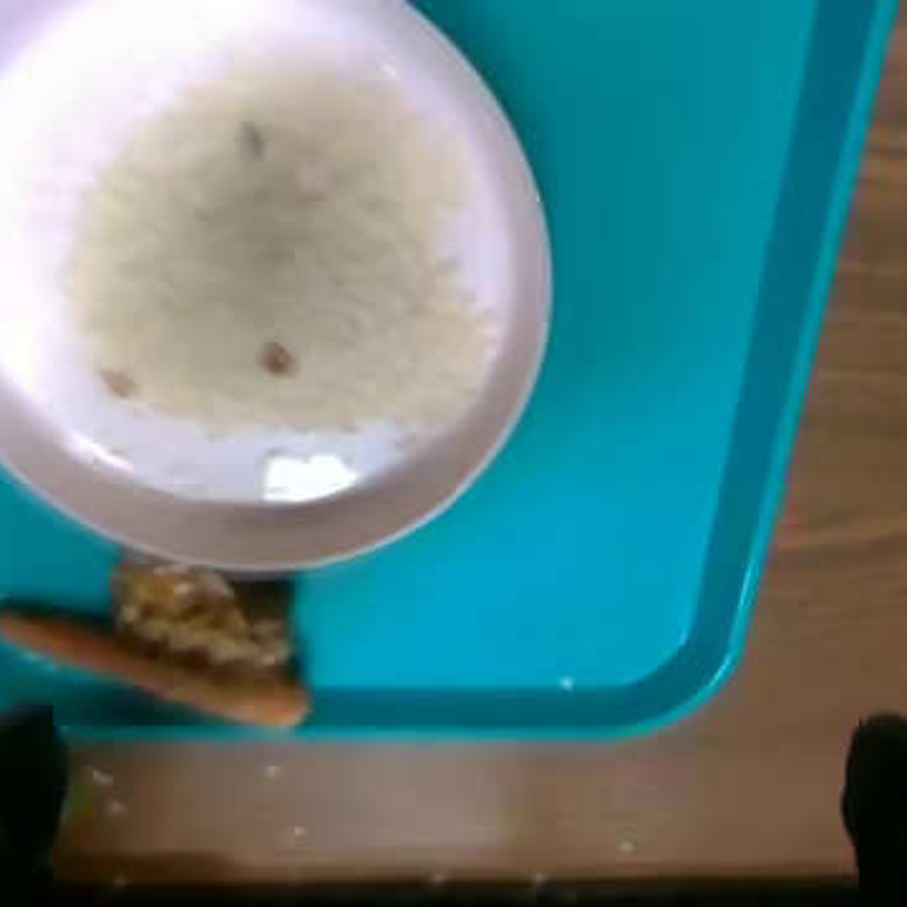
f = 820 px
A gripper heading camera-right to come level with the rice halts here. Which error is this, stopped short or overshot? overshot
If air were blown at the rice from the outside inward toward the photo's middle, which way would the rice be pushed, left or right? right
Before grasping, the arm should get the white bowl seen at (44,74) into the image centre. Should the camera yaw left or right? left
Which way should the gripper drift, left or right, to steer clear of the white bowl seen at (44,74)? right
